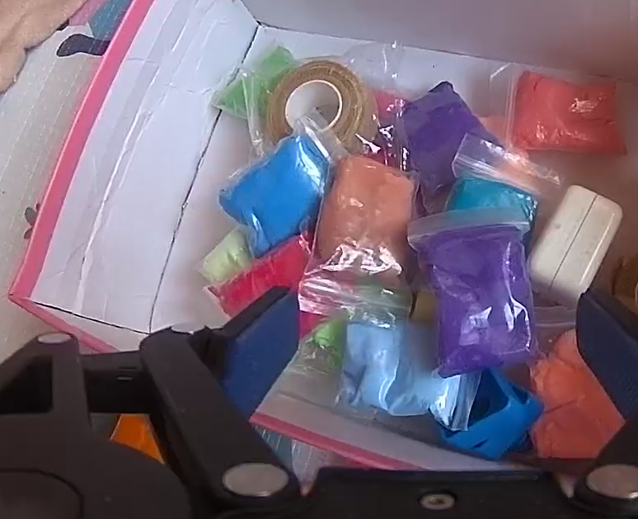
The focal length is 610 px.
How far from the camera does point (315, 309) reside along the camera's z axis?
26.1cm

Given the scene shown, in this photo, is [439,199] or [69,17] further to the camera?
[69,17]

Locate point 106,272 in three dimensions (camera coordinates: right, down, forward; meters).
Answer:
(-0.109, 0.010, 0.302)

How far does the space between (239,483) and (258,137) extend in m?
0.245

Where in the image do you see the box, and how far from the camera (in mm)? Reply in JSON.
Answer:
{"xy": [106, 204], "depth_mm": 291}

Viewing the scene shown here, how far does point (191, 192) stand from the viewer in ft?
1.140

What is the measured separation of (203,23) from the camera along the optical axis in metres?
0.320

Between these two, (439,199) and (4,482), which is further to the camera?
(439,199)

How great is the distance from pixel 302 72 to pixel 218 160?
82 mm

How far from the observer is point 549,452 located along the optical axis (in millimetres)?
228

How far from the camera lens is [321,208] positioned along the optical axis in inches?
10.14

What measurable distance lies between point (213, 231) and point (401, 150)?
0.118 meters

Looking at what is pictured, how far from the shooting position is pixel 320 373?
28.7 centimetres

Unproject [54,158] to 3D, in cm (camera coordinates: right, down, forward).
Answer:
(-19.1, -6.4, 40.7)

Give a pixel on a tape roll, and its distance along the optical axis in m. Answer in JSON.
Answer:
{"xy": [321, 105], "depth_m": 0.285}

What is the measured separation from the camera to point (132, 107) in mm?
290

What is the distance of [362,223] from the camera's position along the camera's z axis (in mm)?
255

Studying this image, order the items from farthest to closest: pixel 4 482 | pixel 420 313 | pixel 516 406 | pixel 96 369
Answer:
pixel 420 313, pixel 516 406, pixel 96 369, pixel 4 482

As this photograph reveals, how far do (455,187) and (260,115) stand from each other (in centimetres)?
10.4

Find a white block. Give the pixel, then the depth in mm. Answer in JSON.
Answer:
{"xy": [576, 241], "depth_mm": 229}
